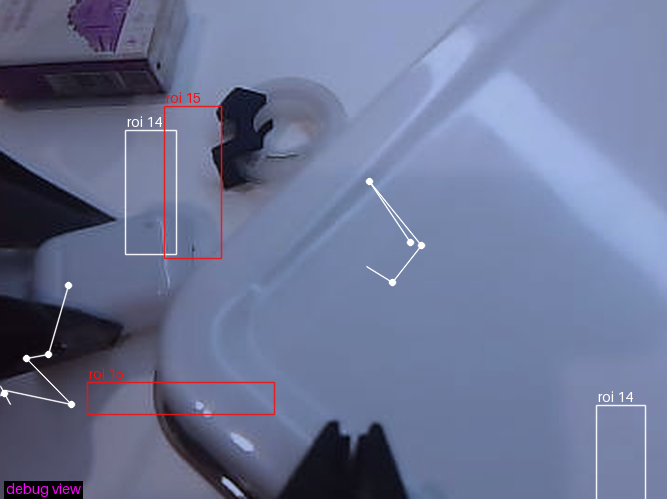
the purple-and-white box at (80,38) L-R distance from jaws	Left: 14.5 cm
